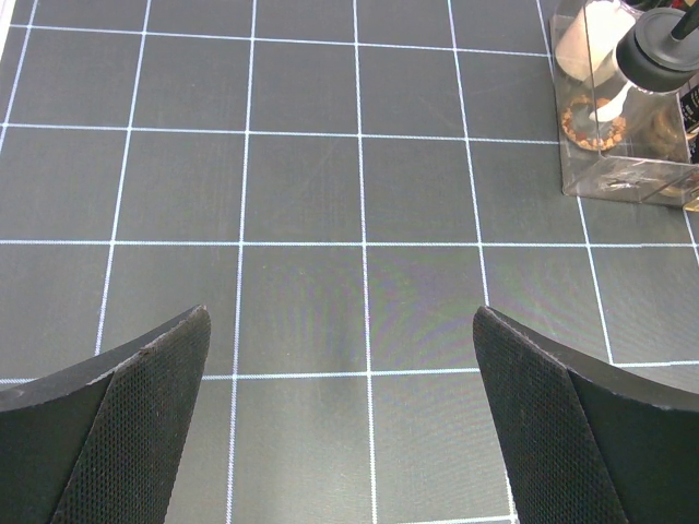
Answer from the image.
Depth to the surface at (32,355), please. 31.6 centimeters
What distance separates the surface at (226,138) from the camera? 38.6 centimeters
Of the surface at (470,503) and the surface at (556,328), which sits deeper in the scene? The surface at (556,328)
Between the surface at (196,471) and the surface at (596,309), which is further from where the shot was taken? The surface at (596,309)
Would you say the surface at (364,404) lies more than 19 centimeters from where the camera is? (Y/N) Y
